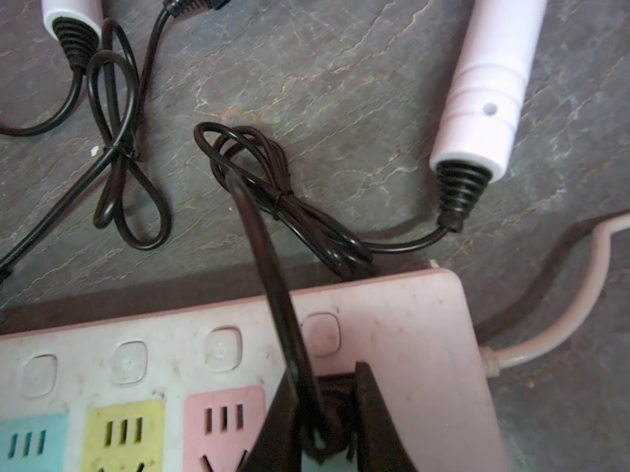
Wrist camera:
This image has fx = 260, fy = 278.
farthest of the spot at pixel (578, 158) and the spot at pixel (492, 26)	spot at pixel (578, 158)
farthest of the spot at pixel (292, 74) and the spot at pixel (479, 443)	spot at pixel (292, 74)
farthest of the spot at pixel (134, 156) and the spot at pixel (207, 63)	spot at pixel (207, 63)
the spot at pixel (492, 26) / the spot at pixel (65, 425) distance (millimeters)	244
